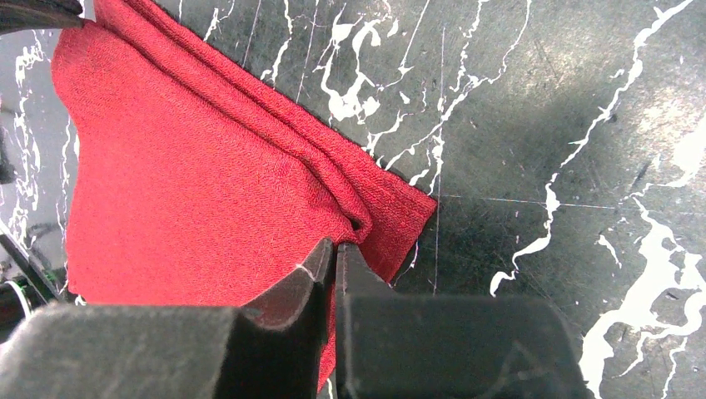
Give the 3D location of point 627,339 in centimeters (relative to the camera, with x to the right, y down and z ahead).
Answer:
(9.1, 4.5, 11.9)

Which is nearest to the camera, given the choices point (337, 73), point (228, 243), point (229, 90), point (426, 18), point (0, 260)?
point (426, 18)

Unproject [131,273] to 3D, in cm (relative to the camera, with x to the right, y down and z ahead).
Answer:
(-17.1, 5.4, 27.4)

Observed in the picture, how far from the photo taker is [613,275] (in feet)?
0.386

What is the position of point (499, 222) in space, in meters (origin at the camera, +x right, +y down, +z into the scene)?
(0.054, 0.007, 0.133)

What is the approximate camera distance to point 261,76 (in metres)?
0.177

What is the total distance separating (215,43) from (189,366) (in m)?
0.195

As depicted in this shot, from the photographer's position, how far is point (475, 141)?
132 millimetres

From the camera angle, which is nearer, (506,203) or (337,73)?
(506,203)

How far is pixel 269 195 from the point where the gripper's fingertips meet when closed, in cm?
4.7

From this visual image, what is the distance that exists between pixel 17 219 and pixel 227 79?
383mm

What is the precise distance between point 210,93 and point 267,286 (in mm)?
106

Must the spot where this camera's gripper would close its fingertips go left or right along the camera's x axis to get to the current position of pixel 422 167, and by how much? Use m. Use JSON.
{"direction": "right", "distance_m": 0.035}

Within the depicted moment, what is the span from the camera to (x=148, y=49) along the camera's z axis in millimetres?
204

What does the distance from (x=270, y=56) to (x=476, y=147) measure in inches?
4.18

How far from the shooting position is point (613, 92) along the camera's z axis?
0.108 metres

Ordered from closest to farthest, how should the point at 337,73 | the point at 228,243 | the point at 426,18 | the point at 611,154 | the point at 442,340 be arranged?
the point at 442,340 → the point at 611,154 → the point at 426,18 → the point at 337,73 → the point at 228,243

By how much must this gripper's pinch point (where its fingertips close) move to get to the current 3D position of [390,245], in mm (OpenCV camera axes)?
(23, 0, 4)

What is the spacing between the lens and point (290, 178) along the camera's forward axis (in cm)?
16.5

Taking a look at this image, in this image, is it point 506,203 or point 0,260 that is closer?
point 506,203

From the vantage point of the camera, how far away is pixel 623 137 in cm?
10.9

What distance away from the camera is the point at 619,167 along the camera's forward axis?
11.1cm

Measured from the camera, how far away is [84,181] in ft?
0.925

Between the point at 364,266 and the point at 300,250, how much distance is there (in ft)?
0.223

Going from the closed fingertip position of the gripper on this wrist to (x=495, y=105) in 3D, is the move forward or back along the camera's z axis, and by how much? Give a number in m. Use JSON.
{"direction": "back", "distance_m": 0.023}

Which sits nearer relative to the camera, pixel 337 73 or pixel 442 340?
pixel 442 340

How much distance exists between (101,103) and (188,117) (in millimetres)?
82
